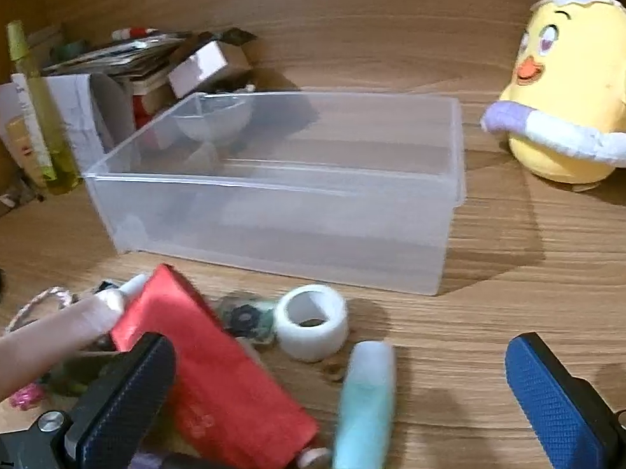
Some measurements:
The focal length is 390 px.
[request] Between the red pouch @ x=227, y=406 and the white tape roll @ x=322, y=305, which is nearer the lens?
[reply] the red pouch
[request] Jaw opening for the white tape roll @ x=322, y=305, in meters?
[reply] about 0.038m
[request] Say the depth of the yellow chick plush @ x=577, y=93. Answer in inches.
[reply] about 9.9in
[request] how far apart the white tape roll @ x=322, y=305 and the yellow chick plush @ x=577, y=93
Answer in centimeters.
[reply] about 24.5cm
